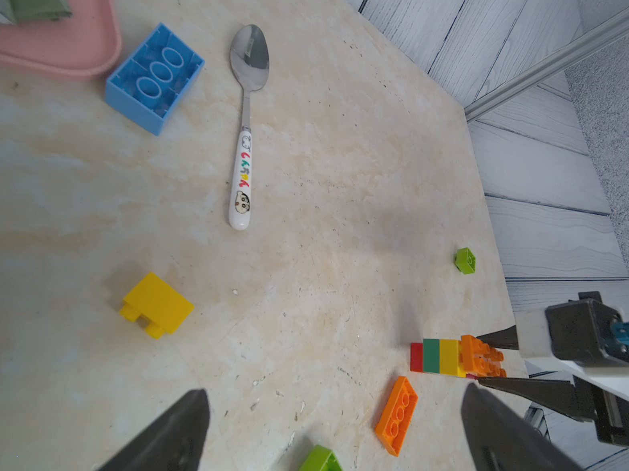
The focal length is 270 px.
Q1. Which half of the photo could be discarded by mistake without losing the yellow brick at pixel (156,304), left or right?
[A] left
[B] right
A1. B

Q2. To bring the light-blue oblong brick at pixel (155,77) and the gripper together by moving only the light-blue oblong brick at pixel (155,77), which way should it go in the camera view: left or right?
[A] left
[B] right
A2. B

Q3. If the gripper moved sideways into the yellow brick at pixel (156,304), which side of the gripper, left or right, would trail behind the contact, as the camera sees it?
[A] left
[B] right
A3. B

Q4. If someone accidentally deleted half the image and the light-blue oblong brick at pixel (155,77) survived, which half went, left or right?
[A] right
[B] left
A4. A

